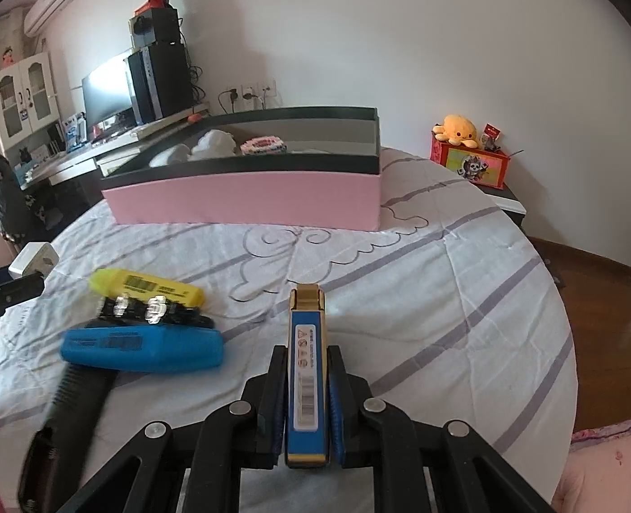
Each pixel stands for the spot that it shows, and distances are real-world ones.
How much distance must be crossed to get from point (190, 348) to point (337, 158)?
0.149m

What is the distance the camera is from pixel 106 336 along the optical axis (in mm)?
114

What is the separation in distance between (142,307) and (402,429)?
0.468ft

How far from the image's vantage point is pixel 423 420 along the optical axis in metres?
0.095

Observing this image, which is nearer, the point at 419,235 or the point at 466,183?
the point at 419,235

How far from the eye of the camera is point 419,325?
135mm

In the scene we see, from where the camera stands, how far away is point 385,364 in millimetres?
119

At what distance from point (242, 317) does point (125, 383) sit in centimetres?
7.9

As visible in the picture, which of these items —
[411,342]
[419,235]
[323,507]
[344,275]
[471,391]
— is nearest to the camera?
[323,507]

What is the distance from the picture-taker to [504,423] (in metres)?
0.086

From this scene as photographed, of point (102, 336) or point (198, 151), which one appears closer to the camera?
point (102, 336)

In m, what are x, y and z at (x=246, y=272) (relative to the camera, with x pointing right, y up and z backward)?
(-0.045, -0.010, -0.178)

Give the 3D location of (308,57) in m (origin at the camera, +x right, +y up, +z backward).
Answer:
(-0.019, 0.910, -1.027)

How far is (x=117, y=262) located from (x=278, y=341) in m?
0.172

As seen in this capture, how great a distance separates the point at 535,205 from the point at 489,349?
5.229 feet

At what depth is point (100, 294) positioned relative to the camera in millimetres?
168

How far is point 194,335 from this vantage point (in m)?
0.124

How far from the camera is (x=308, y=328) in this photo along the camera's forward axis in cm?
10.7

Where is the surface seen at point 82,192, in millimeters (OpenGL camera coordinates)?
(-1686, 527, -1463)

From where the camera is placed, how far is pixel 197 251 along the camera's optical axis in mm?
201

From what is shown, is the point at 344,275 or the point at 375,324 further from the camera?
the point at 344,275

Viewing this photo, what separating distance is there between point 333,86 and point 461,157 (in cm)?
63.3

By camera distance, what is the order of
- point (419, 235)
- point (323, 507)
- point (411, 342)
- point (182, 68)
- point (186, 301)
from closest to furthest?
point (323, 507) → point (411, 342) → point (186, 301) → point (419, 235) → point (182, 68)
